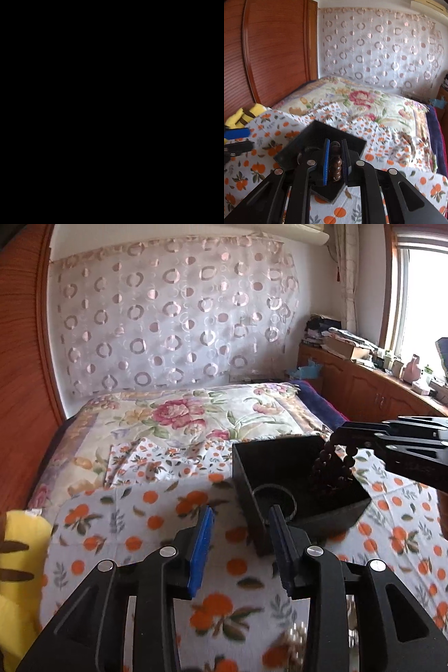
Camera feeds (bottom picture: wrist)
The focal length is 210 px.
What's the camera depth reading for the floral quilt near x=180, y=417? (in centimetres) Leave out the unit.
100.8

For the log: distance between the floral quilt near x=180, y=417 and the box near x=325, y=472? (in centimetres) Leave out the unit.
86.9

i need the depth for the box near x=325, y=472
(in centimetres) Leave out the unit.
22.3

